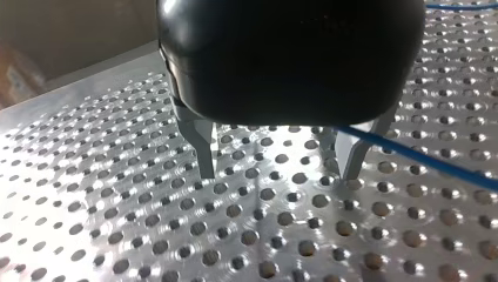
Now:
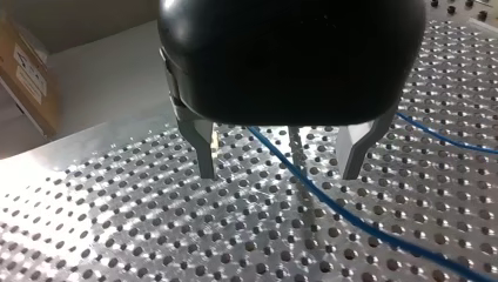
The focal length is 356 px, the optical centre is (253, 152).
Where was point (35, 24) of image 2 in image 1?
[32, 50]
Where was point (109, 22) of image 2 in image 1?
[106, 47]
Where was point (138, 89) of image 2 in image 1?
hidden
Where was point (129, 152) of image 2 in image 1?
[106, 101]
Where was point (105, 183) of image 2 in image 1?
[74, 132]
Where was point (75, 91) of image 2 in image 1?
hidden
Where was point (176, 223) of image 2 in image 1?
[160, 161]
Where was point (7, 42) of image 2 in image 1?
[1, 62]
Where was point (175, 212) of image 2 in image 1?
[159, 151]
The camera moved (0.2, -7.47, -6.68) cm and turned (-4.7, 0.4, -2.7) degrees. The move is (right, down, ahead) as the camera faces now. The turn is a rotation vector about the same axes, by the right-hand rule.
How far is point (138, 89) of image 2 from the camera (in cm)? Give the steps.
Match in image 1: hidden, so can't triangulate
Estimated depth ≈ 172.1 cm
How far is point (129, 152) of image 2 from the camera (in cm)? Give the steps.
Match in image 1: (106, 101)
Lens distortion: small
With the camera's turn undone = (106, 101) rotated by (4.7, -0.4, 2.7) degrees = (104, 63)
Shift in y = 63 - 152 = -89 px
Pixels from centre = 63 - 152 = -89 px
Depth = (focal length × move down - pixels from centre × move ahead) / shift = (356 × (-7.47) - (-89) × (-6.68)) / (-89) = (-2659.32 - 594.52) / (-89) = -3253.84 / (-89) = 36.6 cm
